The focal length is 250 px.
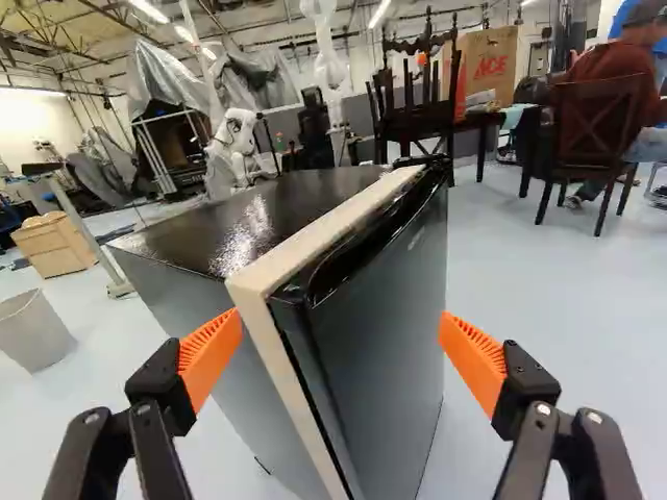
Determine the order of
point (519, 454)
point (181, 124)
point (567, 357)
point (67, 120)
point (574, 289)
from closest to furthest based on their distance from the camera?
point (519, 454)
point (567, 357)
point (574, 289)
point (181, 124)
point (67, 120)

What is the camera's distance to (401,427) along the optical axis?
45.0 centimetres

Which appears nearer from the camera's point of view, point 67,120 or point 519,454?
point 519,454

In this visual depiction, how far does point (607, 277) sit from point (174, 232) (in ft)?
6.128

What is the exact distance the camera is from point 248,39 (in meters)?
6.176

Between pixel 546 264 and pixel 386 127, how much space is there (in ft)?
5.413

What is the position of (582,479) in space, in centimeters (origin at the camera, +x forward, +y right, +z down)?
(8.9, 9.0, 8.3)

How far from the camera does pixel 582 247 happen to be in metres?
1.543

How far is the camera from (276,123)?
326.7 cm

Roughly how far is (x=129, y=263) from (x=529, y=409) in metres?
0.478

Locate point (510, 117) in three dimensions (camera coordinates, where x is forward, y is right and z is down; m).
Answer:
(1.956, 1.327, -1.159)

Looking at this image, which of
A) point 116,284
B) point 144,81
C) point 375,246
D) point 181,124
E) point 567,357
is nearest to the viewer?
point 375,246

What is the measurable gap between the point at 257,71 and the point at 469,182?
10.520ft

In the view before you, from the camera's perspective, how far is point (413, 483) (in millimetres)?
616

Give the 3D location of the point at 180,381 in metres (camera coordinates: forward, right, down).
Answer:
(0.112, -0.074, 0.054)

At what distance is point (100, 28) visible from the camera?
4.805m

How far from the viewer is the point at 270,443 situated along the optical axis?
49.0 cm

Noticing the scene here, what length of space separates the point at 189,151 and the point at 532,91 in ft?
19.211

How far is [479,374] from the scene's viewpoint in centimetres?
13.0

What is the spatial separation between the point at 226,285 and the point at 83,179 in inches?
329.58

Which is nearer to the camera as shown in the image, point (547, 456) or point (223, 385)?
point (547, 456)

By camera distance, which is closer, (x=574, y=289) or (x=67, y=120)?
(x=574, y=289)

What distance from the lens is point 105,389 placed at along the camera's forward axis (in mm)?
1212
